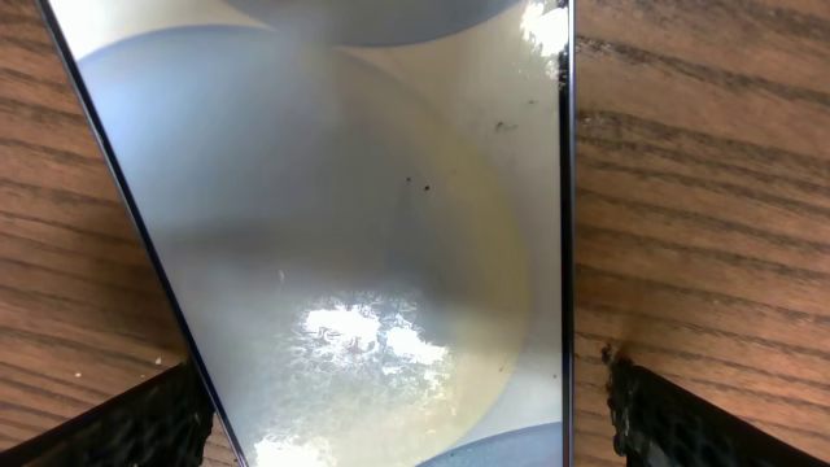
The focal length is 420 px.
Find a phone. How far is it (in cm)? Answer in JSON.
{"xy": [335, 134], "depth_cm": 7.2}
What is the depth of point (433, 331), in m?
0.087
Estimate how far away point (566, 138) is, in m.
0.074
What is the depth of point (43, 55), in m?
0.070
